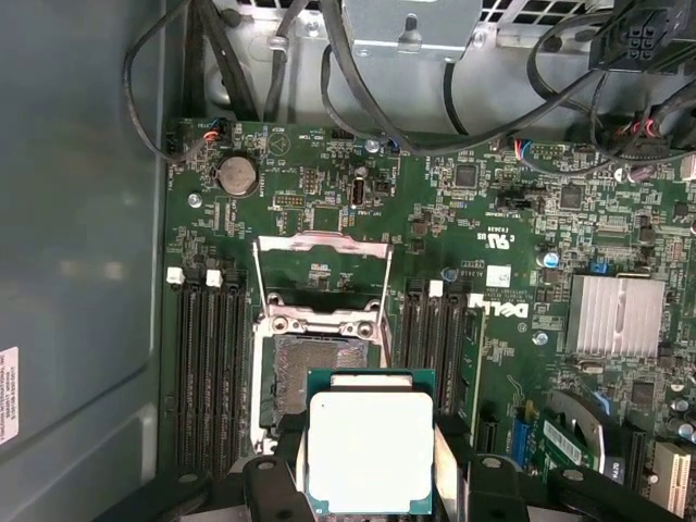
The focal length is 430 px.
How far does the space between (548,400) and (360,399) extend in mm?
129

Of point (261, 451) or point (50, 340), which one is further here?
point (261, 451)

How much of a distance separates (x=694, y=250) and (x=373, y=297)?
0.589ft

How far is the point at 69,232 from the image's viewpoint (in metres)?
0.16

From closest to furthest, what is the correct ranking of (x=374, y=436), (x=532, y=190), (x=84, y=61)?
(x=374, y=436), (x=84, y=61), (x=532, y=190)

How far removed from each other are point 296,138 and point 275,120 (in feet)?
0.08

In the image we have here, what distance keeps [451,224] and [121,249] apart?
0.17 m

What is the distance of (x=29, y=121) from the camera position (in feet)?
0.45

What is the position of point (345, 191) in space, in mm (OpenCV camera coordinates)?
(-1, -41, 236)

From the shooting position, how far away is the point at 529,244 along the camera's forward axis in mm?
237

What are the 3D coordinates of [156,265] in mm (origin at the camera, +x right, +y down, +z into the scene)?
(-104, 0, 233)

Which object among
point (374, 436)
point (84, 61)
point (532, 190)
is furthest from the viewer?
point (532, 190)

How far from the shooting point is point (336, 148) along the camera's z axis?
235 millimetres

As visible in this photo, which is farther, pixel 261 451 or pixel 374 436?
pixel 261 451

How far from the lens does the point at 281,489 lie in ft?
0.31

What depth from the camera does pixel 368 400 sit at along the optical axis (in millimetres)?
142

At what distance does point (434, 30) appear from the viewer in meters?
0.15

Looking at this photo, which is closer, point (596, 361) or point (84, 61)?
point (84, 61)

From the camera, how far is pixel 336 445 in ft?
0.46

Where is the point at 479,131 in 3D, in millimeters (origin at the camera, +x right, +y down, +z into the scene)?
(75, -78, 246)

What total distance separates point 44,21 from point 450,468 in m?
0.19

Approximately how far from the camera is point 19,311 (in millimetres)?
139

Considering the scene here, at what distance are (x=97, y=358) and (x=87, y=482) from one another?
5.6 centimetres
